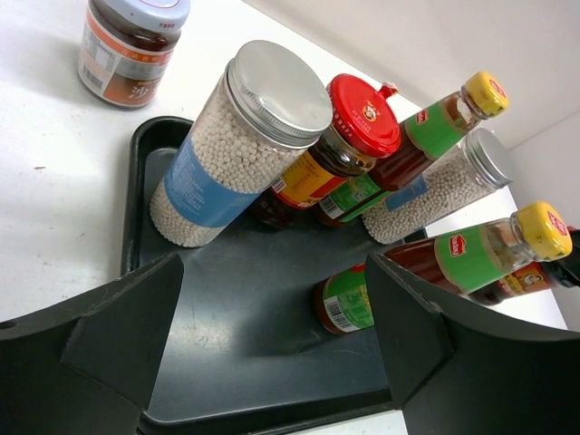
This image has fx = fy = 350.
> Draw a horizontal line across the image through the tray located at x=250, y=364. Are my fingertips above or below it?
Above.
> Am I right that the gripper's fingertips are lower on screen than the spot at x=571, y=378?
No.
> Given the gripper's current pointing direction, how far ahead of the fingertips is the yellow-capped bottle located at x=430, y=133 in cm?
~14.0 centimeters.
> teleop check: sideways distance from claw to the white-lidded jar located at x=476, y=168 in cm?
Right by 17.3 centimeters.
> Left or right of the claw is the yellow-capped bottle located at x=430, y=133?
Right.
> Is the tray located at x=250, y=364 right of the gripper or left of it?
Left.
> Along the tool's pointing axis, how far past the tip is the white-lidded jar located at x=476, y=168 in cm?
~14.8 centimeters.
